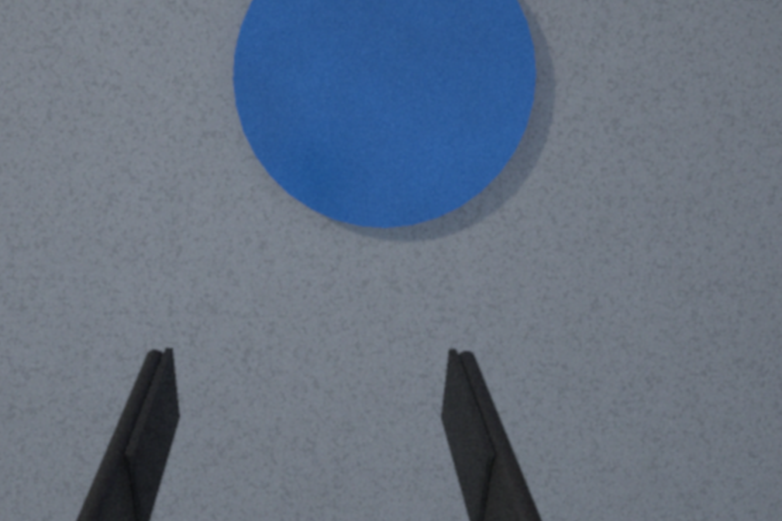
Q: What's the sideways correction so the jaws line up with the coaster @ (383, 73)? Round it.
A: Right 0.02 m
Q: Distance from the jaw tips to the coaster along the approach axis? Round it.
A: 0.08 m
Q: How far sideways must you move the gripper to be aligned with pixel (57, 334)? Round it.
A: Left 0.08 m
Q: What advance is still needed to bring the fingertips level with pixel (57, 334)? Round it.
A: 0.06 m
